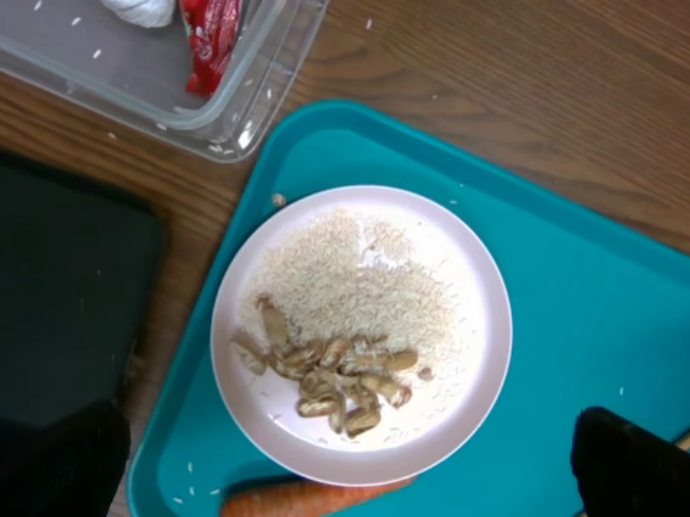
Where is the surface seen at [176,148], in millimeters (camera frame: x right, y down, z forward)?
(-105, -68, 290)

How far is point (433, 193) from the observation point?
30.7 centimetres

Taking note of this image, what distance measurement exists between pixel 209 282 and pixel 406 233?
126 mm

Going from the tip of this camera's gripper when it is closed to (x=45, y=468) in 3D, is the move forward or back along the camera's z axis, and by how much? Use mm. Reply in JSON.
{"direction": "back", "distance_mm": 24}

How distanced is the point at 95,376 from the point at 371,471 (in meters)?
0.181

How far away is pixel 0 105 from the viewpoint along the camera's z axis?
0.917 ft

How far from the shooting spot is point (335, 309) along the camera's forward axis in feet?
0.950

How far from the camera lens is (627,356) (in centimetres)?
32.5

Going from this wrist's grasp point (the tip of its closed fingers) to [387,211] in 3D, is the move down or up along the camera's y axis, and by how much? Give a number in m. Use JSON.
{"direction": "up", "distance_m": 0.064}

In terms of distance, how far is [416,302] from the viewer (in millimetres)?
298

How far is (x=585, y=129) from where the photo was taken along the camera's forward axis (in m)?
0.318

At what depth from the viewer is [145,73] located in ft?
0.927

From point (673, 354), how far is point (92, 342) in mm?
393

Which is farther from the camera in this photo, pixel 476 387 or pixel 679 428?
pixel 679 428

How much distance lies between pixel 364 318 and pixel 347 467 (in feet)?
0.316

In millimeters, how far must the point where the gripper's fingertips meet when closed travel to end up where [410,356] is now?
204

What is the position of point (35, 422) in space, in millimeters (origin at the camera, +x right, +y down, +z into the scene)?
(-189, 100, 284)

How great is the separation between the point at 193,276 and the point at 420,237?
14.6 centimetres

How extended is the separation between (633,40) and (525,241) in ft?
0.528

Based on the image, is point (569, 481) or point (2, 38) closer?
point (2, 38)

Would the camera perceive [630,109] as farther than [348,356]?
Yes

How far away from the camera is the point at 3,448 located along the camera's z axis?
28.2 centimetres

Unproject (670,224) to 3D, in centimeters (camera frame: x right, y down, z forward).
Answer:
(23.3, -2.4, 32.7)

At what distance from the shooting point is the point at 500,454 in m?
0.319

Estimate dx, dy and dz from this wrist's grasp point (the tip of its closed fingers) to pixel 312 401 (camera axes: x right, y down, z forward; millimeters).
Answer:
(-21, 56, 198)
